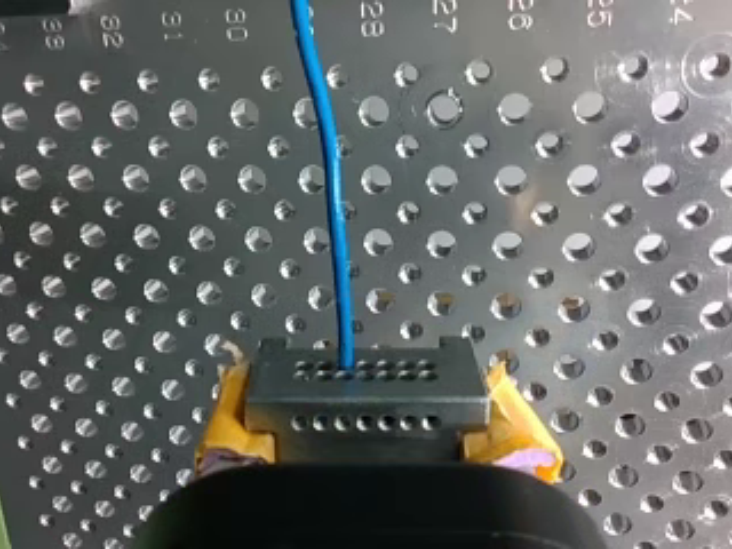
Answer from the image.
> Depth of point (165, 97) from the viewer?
21.4 cm
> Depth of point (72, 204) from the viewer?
23.5 cm
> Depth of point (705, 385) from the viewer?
21.5 cm
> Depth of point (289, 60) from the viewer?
20.2 cm
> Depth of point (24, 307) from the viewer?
25.5 cm
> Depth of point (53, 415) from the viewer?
27.2 cm
